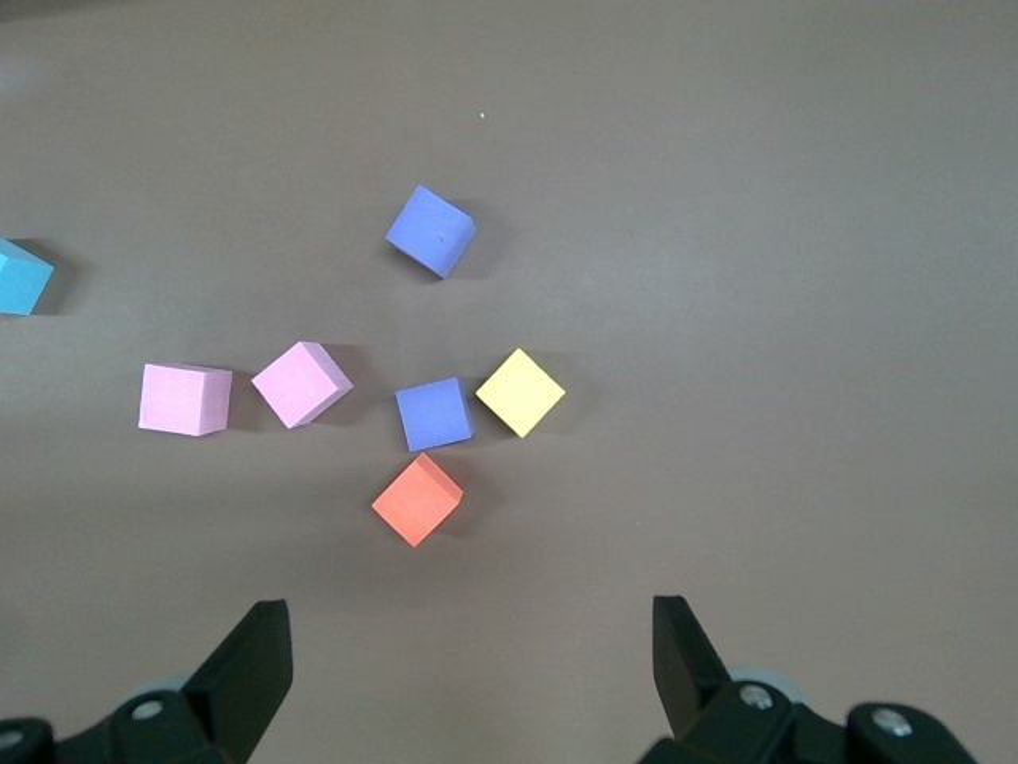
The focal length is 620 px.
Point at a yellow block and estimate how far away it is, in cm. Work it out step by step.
Position in the image: (520, 393)
Opposite edges: (496, 370), (543, 415)
Span in the image = √((543 − 496)² + (415 − 370)²) = 65 px
Actual span ≈ 6.1 cm
Distance = focal length × actual span / span in the image = 620 × 6.1 / 65 = 58.2 cm
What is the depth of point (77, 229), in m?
0.65
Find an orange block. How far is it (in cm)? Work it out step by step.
Position in the image: (422, 497)
Opposite edges: (396, 478), (439, 521)
Span in the image = √((439 − 396)² + (521 − 478)²) = 61 px
Actual span ≈ 5.8 cm
Distance = focal length × actual span / span in the image = 620 × 5.8 / 61 = 59.0 cm
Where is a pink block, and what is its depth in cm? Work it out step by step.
Position in the image: (303, 382)
Opposite edges: (280, 356), (324, 411)
Span in the image = √((324 − 280)² + (411 − 356)²) = 70 px
Actual span ≈ 6.6 cm
Distance = focal length × actual span / span in the image = 620 × 6.6 / 70 = 58.5 cm
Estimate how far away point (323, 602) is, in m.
0.66
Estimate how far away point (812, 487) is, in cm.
63.8
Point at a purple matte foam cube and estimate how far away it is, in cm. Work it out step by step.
Position in the image: (433, 231)
Opposite edges: (401, 211), (462, 251)
Span in the image = √((462 − 401)² + (251 − 211)²) = 73 px
Actual span ≈ 6.9 cm
Distance = focal length × actual span / span in the image = 620 × 6.9 / 73 = 58.6 cm
